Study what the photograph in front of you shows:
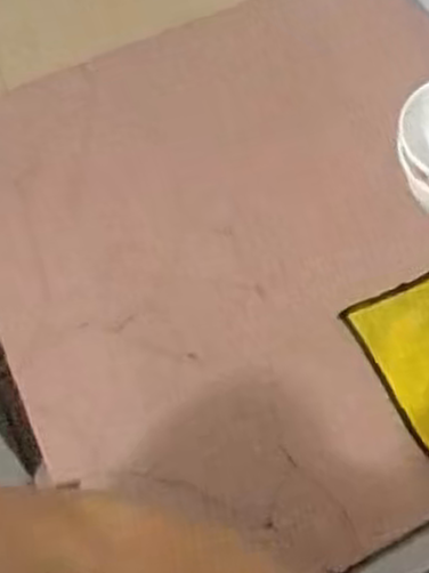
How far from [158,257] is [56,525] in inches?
14.34

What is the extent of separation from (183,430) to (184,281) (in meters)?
0.12

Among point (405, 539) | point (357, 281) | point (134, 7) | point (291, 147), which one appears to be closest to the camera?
point (405, 539)

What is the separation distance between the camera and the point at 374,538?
1.777 ft

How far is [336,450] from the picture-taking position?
570 millimetres

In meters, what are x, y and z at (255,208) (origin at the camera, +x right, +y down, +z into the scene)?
(0.032, -0.061, 0.689)

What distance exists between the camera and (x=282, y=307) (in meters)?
0.64

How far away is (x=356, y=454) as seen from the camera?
568 millimetres

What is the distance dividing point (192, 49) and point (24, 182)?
20.0 cm

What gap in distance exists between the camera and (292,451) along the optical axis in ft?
1.88

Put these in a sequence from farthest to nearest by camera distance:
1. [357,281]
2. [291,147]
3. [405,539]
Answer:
[291,147] > [357,281] > [405,539]

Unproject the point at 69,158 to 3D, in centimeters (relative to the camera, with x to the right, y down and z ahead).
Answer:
(-12.3, -10.9, 75.7)

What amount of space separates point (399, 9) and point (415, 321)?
33.4 cm

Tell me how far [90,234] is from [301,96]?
0.705 feet

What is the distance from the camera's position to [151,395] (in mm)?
620

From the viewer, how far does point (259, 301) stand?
64.1 cm

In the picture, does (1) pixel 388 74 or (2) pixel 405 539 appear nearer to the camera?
(2) pixel 405 539

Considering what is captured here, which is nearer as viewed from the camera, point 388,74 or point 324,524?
point 324,524

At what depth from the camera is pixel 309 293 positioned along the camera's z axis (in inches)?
25.07

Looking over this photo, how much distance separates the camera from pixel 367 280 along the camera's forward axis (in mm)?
631

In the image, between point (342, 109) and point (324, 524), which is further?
point (342, 109)

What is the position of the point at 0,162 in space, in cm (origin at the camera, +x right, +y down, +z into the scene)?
(-18.3, -10.7, 77.1)

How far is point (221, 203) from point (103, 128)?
146 millimetres
